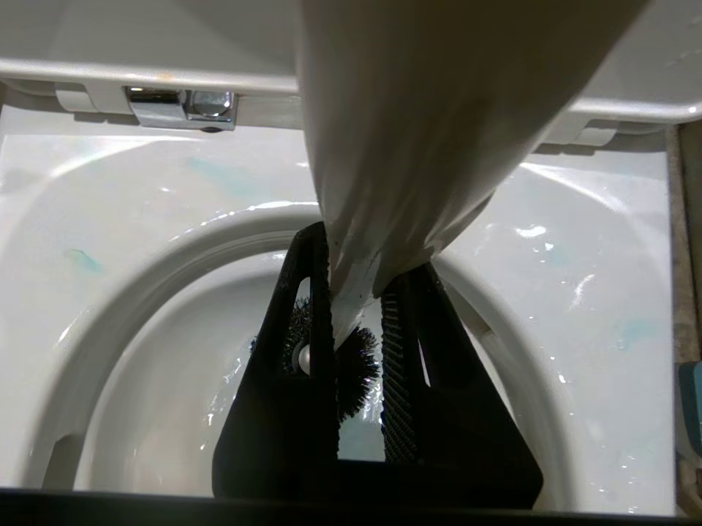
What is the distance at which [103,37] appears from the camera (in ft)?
0.715

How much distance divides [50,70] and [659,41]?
29.9cm

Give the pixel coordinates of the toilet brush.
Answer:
[400, 146]

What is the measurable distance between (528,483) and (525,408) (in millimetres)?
235

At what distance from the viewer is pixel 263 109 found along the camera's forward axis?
0.267 metres

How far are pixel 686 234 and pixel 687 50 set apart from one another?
0.577 meters

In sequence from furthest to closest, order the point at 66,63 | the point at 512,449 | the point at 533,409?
the point at 533,409 > the point at 66,63 > the point at 512,449

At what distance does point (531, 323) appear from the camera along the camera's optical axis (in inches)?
10.69

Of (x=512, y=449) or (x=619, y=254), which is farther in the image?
(x=619, y=254)

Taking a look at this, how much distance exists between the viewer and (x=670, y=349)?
0.904 feet

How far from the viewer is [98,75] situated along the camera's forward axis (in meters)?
0.238

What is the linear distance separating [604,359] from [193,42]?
27.3 centimetres

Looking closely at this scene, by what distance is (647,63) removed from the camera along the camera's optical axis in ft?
0.773

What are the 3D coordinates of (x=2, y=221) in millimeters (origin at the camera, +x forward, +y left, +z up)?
(251, 201, 24)

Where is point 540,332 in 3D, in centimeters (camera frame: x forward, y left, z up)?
(27.1, -10.4, -3.8)

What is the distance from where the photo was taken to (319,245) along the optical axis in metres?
0.112

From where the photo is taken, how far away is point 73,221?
257 mm
